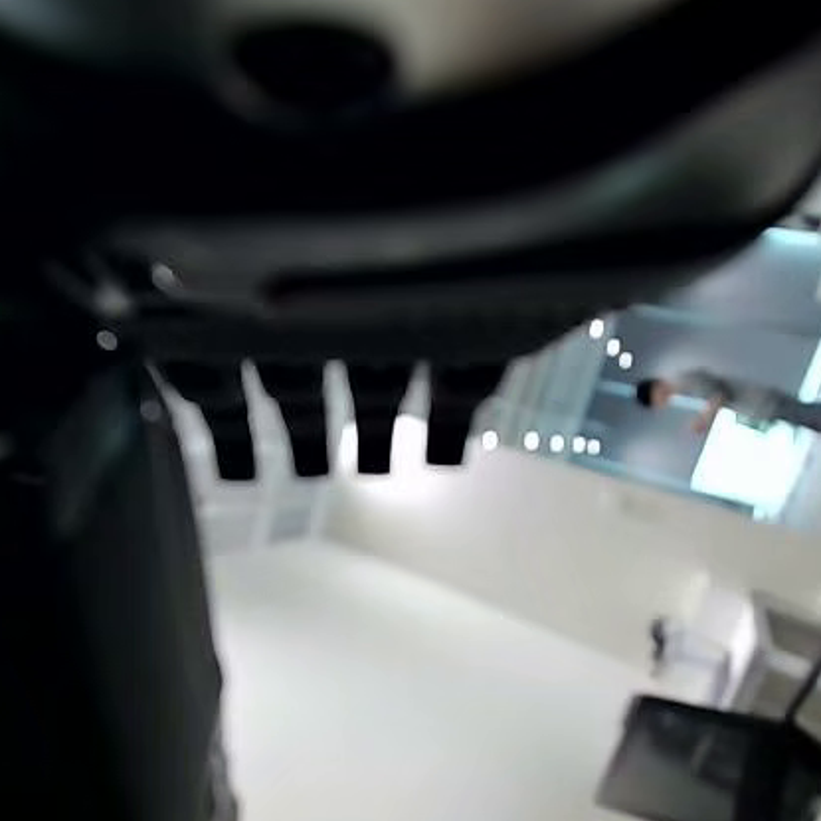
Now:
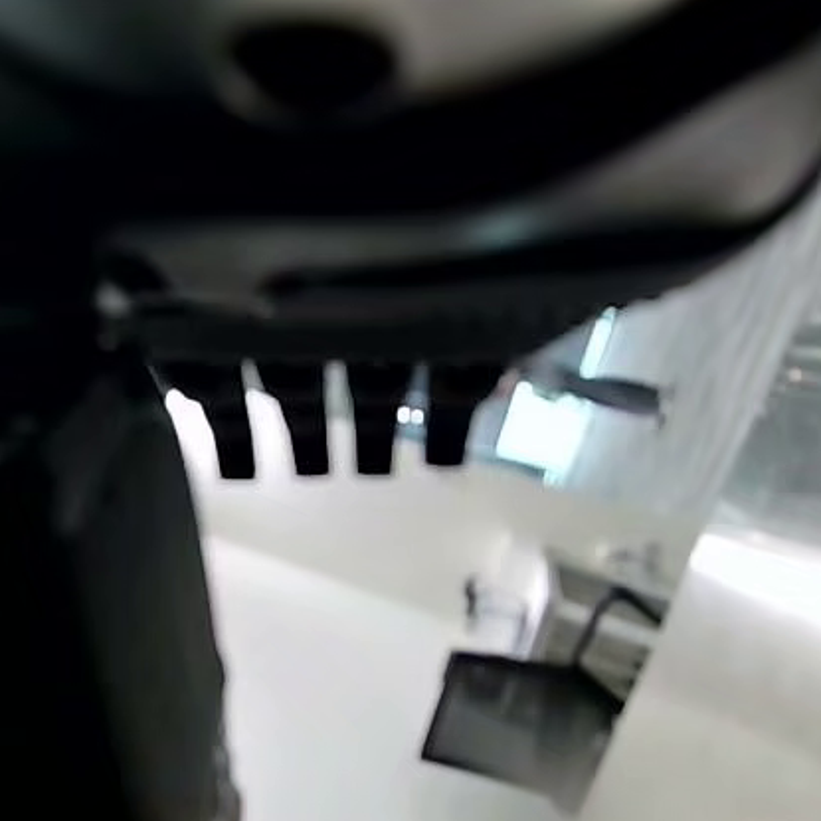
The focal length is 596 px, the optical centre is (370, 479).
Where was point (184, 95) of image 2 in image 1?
on the gripper
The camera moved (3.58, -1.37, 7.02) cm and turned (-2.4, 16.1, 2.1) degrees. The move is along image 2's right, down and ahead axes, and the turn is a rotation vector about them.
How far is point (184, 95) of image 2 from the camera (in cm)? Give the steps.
Same point in image 1: it moves with the camera, so can't triangulate
Depth ≈ 4.3 cm
